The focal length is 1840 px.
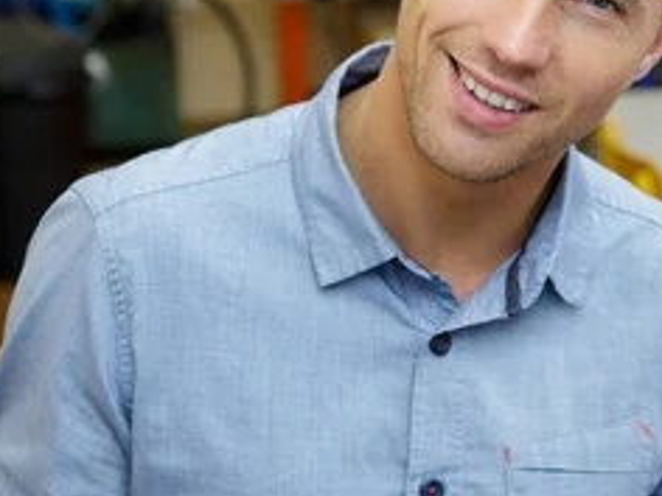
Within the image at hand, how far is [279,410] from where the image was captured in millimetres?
1435

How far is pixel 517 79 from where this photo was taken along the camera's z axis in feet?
4.52

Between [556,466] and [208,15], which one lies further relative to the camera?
[208,15]

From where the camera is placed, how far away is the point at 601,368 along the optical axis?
4.84 ft

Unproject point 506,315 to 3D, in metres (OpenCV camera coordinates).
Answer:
(0.14, 0.05, 1.45)

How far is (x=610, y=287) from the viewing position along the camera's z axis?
1.49m

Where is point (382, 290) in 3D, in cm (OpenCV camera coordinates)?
(4, 3, 145)

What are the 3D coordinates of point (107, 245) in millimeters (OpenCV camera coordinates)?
(-172, -2, 1439)

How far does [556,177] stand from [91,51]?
4.27m

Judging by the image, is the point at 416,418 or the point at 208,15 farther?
the point at 208,15

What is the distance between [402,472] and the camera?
1.43 meters

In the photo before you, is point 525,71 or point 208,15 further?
point 208,15

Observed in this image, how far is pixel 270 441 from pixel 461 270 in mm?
207

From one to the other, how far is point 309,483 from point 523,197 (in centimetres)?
29

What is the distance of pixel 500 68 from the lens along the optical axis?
1.38 meters

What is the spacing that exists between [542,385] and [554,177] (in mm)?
176

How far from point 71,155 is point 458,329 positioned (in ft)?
11.7

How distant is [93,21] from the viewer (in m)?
5.71

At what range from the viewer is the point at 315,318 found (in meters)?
1.45

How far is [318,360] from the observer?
4.73 ft

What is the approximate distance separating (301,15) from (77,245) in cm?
449
